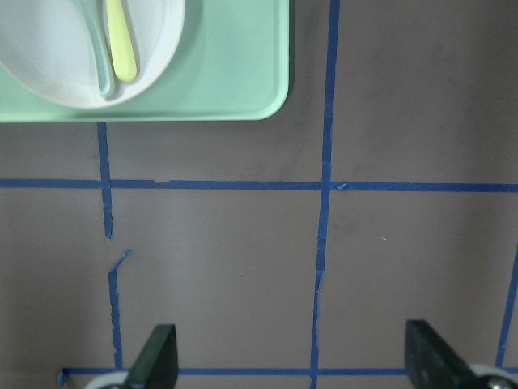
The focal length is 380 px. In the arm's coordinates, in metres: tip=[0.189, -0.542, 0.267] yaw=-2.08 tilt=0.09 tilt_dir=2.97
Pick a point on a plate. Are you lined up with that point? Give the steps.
Plate: pixel (45, 46)
Spot straight below the gripper: (266, 203)
Gap right in the picture ≈ -0.220 m
Gap up in the picture ≈ 0.172 m
Picture right, in the arm's axes = (cos(yaw), sin(yaw)) = (cos(-2.08), sin(-2.08)) = (-0.487, -0.873)
Picture up, in the arm's axes = (-sin(yaw), cos(yaw)) = (0.873, -0.487)
Move = gap right × picture right + gap up × picture up = -0.220 × (-0.487, -0.873) + 0.172 × (0.873, -0.487) = (0.257, 0.108) m
Target = tip + move = (0.189, -0.542) + (0.257, 0.108) = (0.446, -0.434) m
Length of the move = √(0.257² + 0.108²) = 0.279 m
Lined up (within 0.02 m)? 0.279 ≥ 0.02, so no
